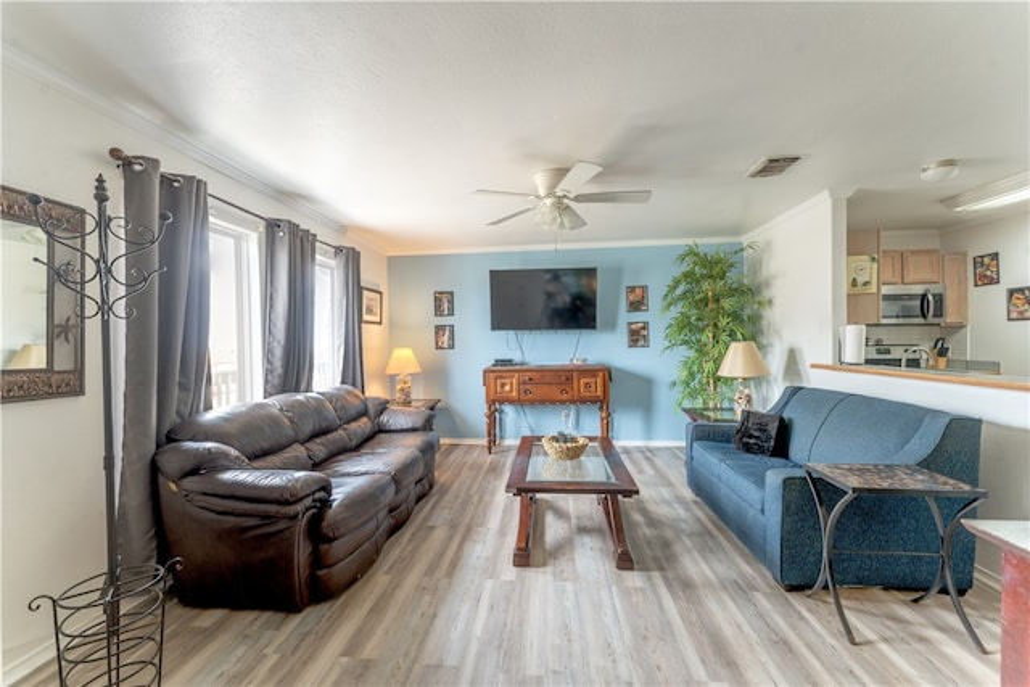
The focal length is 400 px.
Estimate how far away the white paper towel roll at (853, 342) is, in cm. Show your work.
Edge pixels: (852, 324), (852, 364)
Actual size ≈ 30.9 cm
Size in the image = 364 - 324 = 40 px
Depth = focal length * actual size / size in the image = 400 * 30.9 / 40 = 309.0 cm
